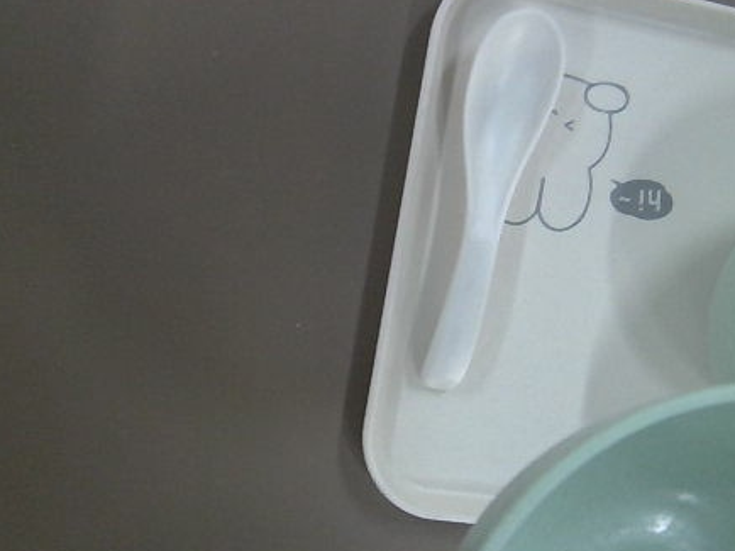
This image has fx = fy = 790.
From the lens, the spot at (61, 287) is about 0.299 metres away.
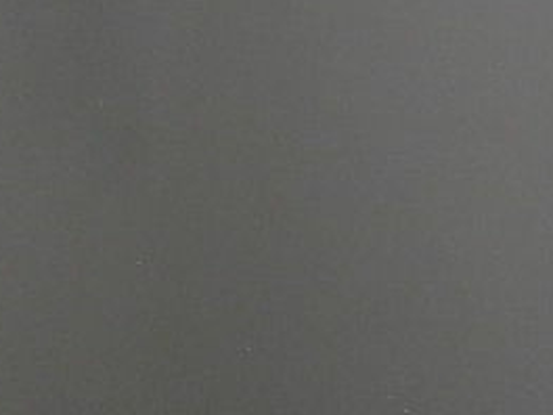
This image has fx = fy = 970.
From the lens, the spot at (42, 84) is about 0.317 metres away.
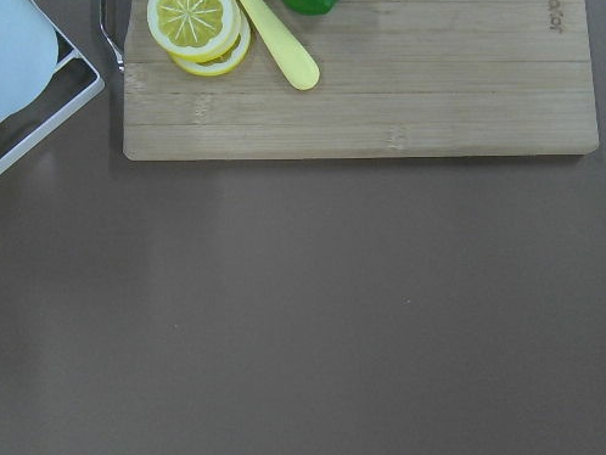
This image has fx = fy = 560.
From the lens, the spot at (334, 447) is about 0.376 metres away.
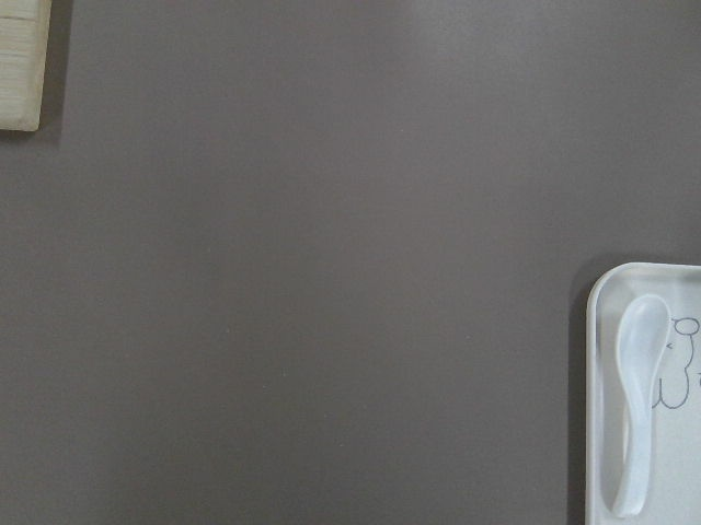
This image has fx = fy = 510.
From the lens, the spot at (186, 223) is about 0.319 metres away.
